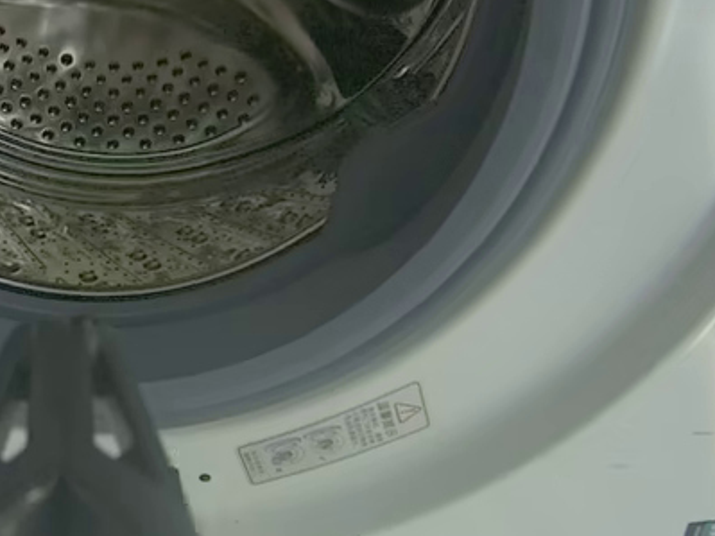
Q1. Estimate how far the spot at column 617, row 364 lies from the spot at column 208, row 115 in the physical scene. Give it in cm. Answer in JSON.
A1. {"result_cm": 45.7}

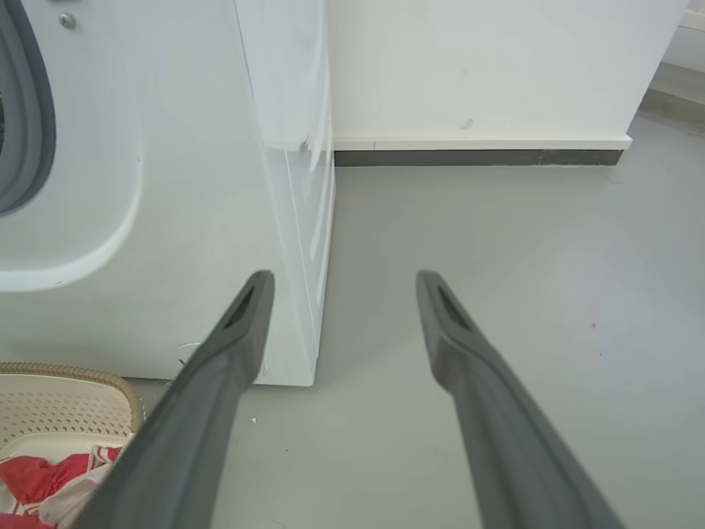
Q2. Estimate how far the spot at column 673, row 408 lies from the dark skirting board seen at column 474, row 156 in the physical scene. Give it in cm. Answer in JSON.
A2. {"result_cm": 61.1}

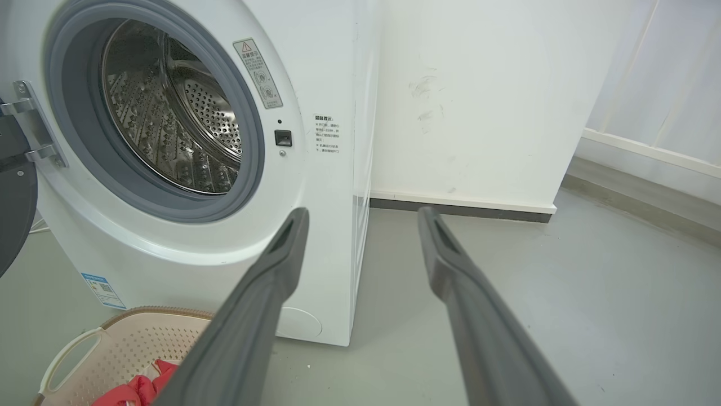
Q3. Estimate how far the red clothes seen at column 144, row 386 lies from the basket seen at column 112, row 344 in the physical scene. Give it in cm. Answer in JSON.
A3. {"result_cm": 13.4}

